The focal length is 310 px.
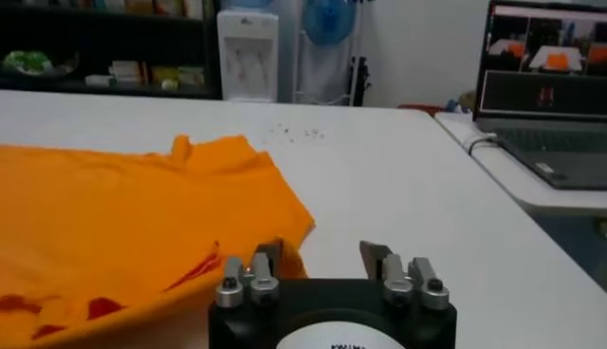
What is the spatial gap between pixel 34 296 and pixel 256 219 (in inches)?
8.39

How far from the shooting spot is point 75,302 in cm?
26.6

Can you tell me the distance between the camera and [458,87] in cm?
213.4

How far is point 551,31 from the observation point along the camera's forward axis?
2.142 feet

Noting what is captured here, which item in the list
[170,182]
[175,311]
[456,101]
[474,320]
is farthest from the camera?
[456,101]

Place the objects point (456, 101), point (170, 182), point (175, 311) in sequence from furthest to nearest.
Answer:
point (456, 101)
point (170, 182)
point (175, 311)

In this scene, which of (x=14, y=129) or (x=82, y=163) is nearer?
(x=82, y=163)

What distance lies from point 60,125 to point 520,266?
0.75m

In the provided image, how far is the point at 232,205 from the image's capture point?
1.313 feet

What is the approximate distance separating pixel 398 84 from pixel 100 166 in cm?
198.9

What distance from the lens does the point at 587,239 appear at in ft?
1.50

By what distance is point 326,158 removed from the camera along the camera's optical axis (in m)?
0.52

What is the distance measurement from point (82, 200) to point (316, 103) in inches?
72.35

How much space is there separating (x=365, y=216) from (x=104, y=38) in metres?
2.10

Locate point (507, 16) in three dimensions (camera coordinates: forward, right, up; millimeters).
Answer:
(640, 418, 331)

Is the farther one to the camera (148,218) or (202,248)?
(148,218)

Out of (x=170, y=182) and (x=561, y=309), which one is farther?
(x=170, y=182)

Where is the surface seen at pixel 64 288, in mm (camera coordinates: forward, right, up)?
(277, -218, -102)

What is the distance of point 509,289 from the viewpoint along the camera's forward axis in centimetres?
31.6

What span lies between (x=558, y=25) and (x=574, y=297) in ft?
2.01

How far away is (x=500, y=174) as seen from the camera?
51.2cm

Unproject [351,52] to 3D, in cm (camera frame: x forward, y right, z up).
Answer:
(194.7, 27.9, 77.4)

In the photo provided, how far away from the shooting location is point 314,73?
2.03 metres
